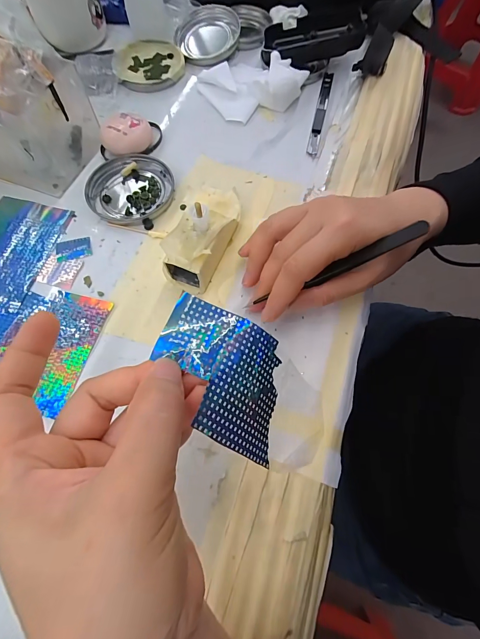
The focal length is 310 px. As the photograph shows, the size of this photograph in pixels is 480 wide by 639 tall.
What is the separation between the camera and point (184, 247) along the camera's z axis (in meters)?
0.23

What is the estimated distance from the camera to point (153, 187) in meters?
0.30

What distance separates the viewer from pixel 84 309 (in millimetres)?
252

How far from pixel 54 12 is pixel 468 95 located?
177.5 cm

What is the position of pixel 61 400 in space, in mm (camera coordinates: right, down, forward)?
(-128, 58, 227)

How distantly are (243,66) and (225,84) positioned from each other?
0.05 meters

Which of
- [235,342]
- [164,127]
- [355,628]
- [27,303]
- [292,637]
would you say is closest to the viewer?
[235,342]

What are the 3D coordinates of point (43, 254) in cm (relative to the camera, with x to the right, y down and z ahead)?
(-16.9, -5.6, 27.2)

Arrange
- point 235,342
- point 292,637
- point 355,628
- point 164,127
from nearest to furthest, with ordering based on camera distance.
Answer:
point 235,342 → point 292,637 → point 164,127 → point 355,628

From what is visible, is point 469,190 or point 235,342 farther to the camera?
point 469,190

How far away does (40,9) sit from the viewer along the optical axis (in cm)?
34.6

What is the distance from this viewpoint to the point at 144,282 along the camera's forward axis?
10.32 inches

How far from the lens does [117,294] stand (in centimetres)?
25.8

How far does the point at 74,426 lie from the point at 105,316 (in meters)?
0.13

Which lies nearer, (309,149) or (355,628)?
(309,149)

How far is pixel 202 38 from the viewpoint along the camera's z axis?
0.39m

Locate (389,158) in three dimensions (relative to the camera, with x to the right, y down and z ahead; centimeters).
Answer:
(15.1, -16.3, 31.3)

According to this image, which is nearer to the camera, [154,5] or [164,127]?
[164,127]

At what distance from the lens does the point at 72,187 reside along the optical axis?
30.1 centimetres

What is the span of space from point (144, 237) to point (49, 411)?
0.16m

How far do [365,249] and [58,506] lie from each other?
20.3 cm

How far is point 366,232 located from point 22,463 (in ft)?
0.68

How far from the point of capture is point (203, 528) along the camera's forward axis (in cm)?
19.5
